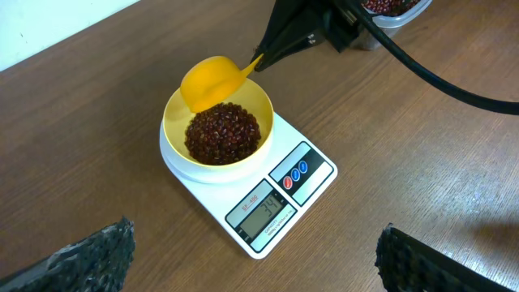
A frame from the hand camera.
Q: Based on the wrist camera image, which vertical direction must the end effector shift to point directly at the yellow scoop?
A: up
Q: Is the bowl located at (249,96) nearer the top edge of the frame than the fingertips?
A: yes
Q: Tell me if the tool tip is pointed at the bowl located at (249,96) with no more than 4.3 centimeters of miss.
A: yes
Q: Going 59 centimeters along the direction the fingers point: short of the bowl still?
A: no
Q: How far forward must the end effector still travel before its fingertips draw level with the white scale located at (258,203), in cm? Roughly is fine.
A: 18
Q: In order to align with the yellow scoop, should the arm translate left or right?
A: left
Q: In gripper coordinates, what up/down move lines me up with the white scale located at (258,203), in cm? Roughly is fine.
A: 12 down
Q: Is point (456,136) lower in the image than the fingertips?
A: no
